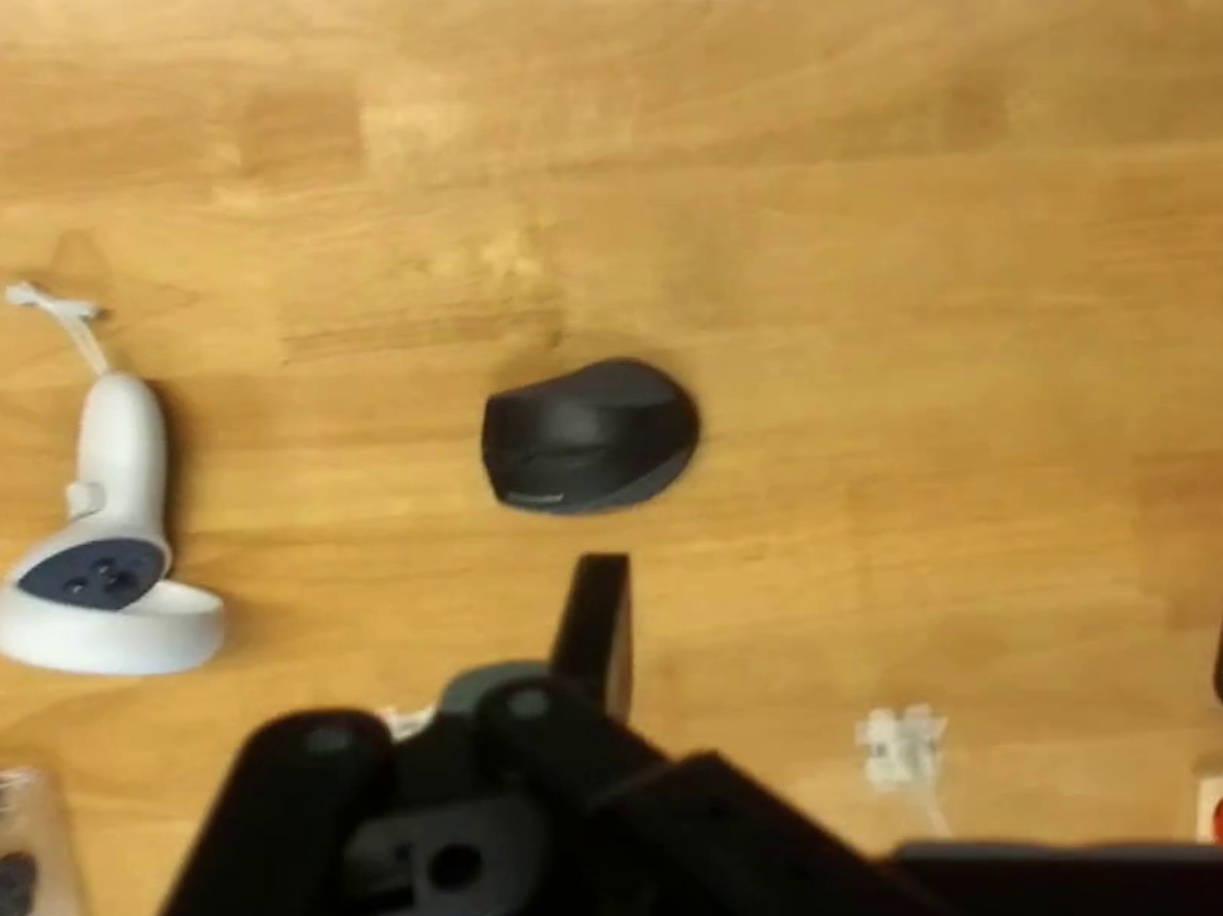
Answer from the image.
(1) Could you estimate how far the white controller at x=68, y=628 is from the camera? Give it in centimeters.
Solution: Roughly 46.5 centimeters.
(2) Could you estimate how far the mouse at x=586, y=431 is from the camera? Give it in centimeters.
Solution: Roughly 51.2 centimeters.
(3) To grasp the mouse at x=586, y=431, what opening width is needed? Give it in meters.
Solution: Roughly 0.065 meters.
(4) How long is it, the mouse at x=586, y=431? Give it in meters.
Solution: Roughly 0.102 meters.
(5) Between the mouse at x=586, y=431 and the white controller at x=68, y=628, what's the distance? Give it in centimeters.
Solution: Roughly 22.9 centimeters.
